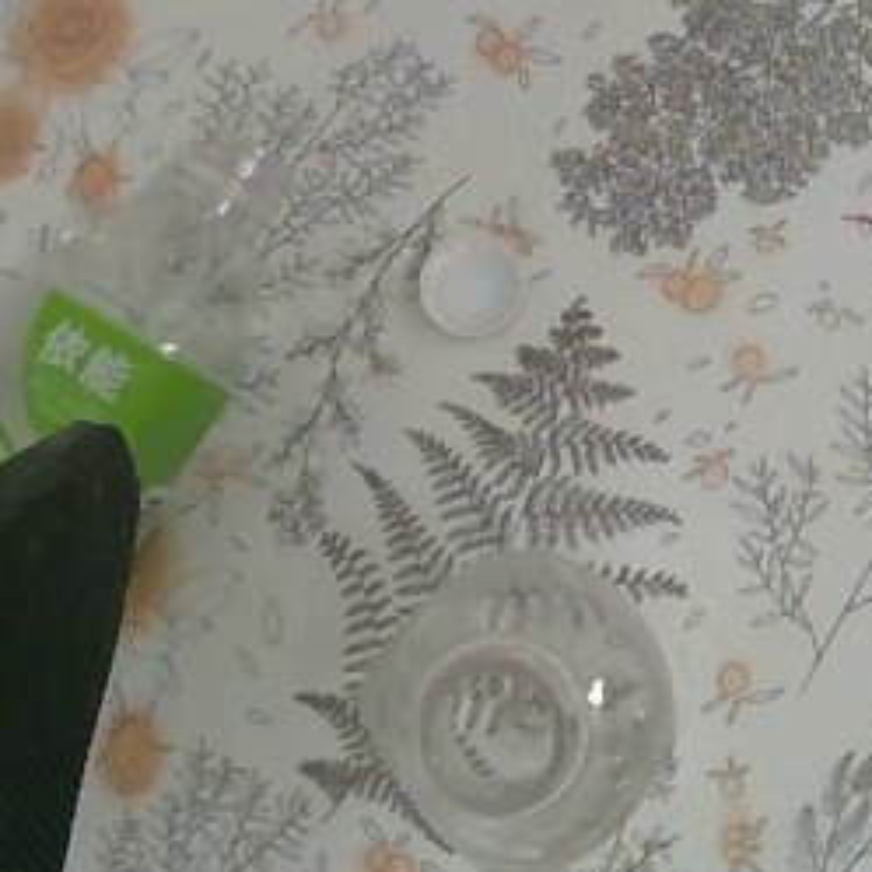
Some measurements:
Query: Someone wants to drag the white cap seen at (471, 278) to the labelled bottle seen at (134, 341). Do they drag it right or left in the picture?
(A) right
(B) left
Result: (B)
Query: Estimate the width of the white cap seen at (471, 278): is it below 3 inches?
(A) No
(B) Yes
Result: (B)
